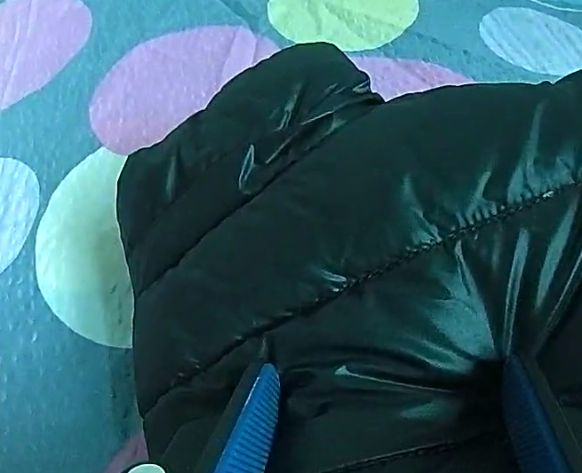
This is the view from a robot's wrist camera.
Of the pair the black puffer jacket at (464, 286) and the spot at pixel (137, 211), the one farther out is the spot at pixel (137, 211).
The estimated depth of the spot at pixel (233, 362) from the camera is 5.3 inches.
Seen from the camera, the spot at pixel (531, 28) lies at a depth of 12.3 inches.
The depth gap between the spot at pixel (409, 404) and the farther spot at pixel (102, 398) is 2.6 inches.
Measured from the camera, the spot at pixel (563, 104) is 5.4 inches away.
